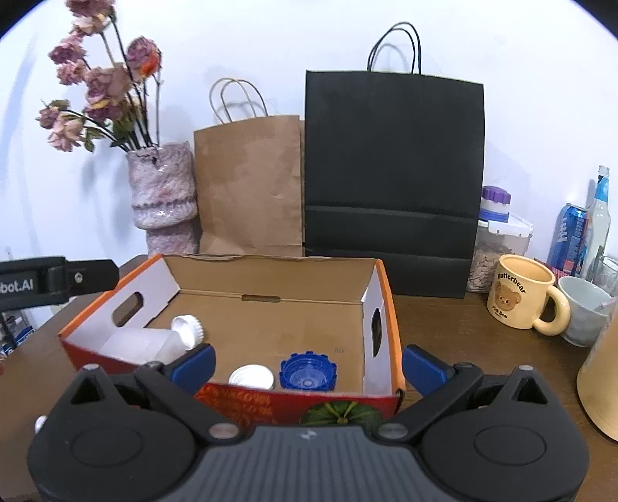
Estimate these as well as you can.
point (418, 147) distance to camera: 13 inches
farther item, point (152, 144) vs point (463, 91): Point (152, 144)
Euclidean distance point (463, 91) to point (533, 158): 9 inches
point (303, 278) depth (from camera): 15 inches
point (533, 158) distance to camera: 15 inches
